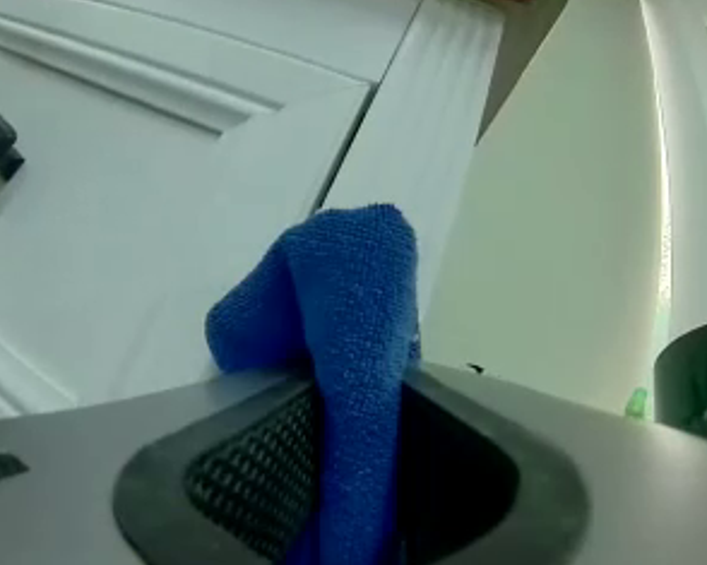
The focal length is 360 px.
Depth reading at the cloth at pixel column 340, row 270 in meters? 0.090 meters
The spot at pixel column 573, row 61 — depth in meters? 0.985 meters
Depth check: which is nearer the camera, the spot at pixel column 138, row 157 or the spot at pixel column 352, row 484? The spot at pixel column 352, row 484
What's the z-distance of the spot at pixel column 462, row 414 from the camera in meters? 0.081 meters
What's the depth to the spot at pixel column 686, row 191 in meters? 0.854 meters
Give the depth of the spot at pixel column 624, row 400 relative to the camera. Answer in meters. 0.826 meters
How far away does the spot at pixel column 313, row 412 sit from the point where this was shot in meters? 0.097 meters
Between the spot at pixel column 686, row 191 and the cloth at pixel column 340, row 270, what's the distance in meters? 1.298 meters
